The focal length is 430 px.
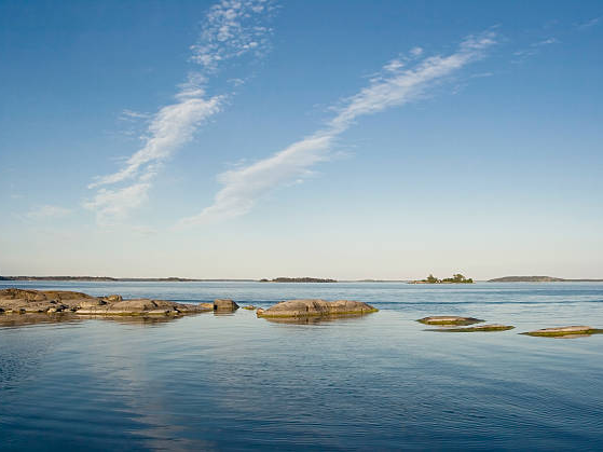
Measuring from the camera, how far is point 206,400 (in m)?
15.8

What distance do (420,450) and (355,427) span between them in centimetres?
225

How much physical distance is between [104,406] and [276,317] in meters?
34.7

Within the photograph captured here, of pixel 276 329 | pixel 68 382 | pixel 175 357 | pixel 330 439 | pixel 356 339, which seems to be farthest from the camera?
pixel 276 329

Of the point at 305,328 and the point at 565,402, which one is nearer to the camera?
the point at 565,402

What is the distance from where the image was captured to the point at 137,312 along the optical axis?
173 ft

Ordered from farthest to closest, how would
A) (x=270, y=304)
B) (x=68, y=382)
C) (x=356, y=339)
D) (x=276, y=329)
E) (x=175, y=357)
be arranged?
(x=270, y=304) > (x=276, y=329) > (x=356, y=339) > (x=175, y=357) > (x=68, y=382)

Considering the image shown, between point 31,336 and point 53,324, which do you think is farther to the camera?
point 53,324

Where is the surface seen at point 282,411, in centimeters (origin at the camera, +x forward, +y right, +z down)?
(1445, -65, 624)

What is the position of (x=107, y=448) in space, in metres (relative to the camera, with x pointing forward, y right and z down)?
(11.37, -5.10, 5.85)

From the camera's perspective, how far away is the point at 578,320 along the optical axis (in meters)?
45.5

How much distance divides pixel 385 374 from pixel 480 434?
7584mm

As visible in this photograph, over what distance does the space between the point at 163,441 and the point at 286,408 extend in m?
4.45

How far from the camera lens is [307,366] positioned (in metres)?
21.7

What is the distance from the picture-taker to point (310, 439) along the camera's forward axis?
1192 centimetres

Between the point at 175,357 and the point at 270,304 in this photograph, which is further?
the point at 270,304

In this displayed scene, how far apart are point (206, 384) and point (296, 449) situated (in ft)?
25.8

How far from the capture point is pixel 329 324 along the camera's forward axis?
42.5 meters

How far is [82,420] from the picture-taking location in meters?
13.6

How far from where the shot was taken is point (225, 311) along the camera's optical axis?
60709mm

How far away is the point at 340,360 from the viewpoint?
23.3 m

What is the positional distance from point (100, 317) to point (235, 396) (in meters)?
39.2

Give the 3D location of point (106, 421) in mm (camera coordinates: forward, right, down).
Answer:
(13503, -6088, 6106)
